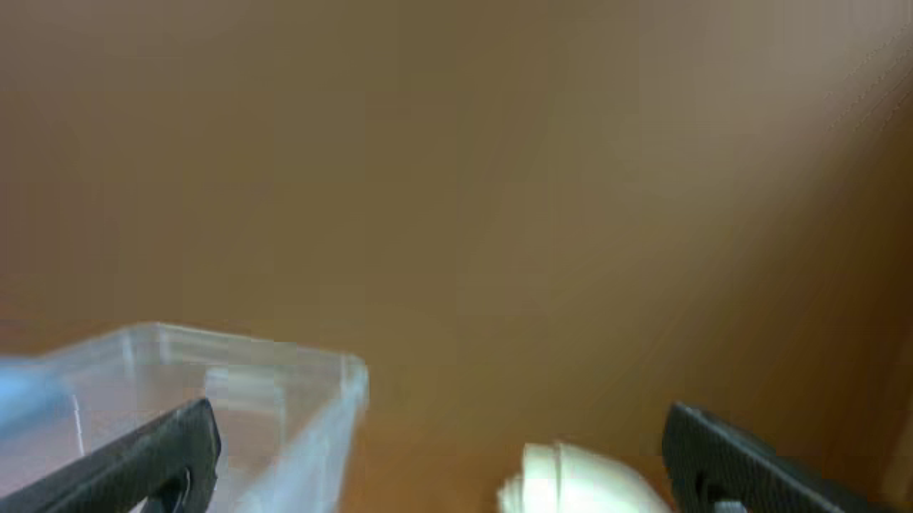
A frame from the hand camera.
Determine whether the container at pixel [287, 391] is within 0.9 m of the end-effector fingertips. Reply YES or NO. YES.
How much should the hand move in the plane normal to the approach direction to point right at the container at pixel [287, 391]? Left by 0.176 m; down by 0.262 m.
